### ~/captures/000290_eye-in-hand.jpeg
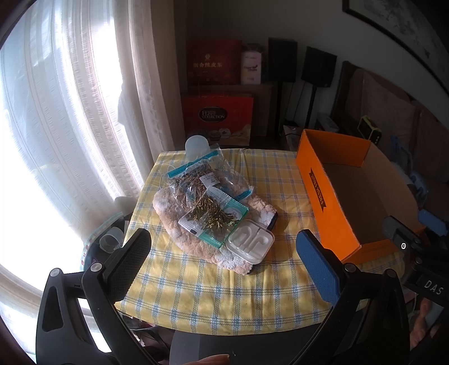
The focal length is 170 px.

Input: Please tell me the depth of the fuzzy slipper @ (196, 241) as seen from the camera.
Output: ~0.242 metres.
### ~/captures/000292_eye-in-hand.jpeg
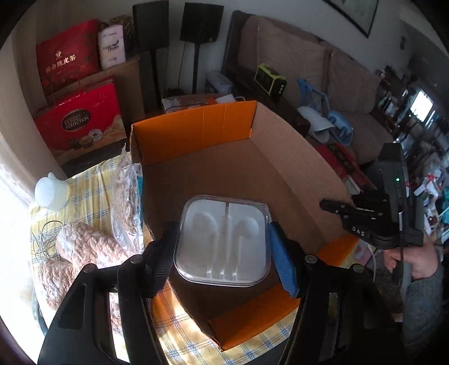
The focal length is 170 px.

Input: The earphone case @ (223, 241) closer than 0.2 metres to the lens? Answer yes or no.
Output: Yes.
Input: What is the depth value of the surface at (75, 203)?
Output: ~0.231 metres.
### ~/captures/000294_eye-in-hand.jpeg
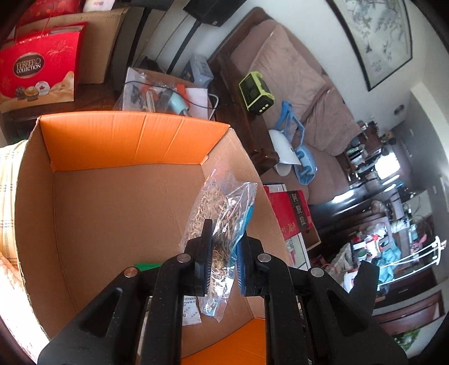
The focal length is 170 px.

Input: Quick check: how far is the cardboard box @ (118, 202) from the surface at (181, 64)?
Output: ~0.920 metres.
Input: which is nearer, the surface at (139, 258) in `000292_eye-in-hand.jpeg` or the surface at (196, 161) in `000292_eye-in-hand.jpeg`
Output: The surface at (139, 258) in `000292_eye-in-hand.jpeg`.
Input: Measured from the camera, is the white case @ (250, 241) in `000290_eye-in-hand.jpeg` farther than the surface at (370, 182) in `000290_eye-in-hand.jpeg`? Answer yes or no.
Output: No.
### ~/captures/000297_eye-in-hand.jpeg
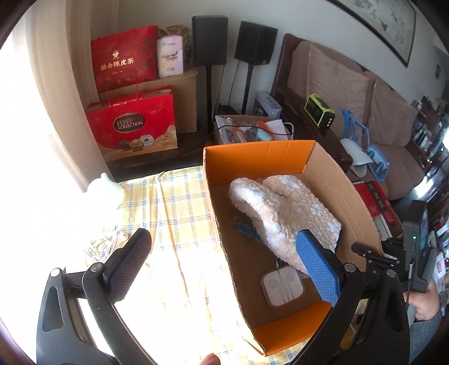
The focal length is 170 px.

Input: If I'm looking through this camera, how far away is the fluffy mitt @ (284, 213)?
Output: ~0.232 metres.
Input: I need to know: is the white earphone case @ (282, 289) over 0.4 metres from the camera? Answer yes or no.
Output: No.
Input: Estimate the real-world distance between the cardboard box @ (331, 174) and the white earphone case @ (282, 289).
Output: ~0.242 metres.
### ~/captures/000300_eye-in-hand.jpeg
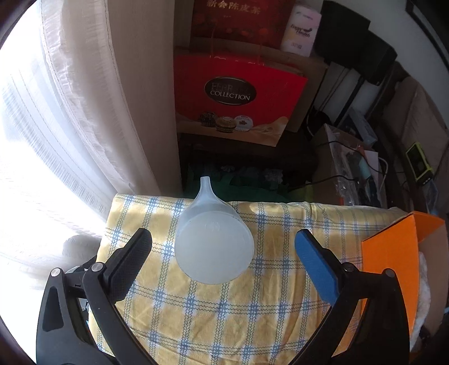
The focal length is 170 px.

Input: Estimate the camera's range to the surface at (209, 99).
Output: ~0.379 metres.
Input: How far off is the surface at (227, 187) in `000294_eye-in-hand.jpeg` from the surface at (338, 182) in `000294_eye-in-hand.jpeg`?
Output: ~1.779 metres.
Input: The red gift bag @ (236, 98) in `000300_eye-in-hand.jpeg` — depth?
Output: ~0.373 metres.
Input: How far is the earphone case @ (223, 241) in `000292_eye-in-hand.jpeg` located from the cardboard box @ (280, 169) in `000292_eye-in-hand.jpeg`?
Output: ~0.255 metres.
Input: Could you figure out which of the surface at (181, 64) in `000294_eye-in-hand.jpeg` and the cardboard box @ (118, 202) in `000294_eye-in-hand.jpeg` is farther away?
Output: The surface at (181, 64) in `000294_eye-in-hand.jpeg`.
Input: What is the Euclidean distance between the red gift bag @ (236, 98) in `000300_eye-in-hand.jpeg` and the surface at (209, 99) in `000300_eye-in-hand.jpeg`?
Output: ~0.063 metres.
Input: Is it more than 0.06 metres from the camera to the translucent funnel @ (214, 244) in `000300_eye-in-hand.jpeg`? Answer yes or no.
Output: Yes.
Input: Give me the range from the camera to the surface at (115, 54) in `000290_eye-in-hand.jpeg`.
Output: ~0.276 metres.
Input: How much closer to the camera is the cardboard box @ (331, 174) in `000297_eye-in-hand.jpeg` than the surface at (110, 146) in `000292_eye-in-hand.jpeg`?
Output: 0.241 metres.
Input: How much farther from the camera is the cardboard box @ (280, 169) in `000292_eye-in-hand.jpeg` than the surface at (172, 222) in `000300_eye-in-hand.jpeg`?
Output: 0.158 metres.
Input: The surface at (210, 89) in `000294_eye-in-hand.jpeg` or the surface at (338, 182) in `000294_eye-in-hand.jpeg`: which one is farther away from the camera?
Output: The surface at (338, 182) in `000294_eye-in-hand.jpeg`.
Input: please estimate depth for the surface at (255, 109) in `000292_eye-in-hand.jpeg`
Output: ~0.327 metres.
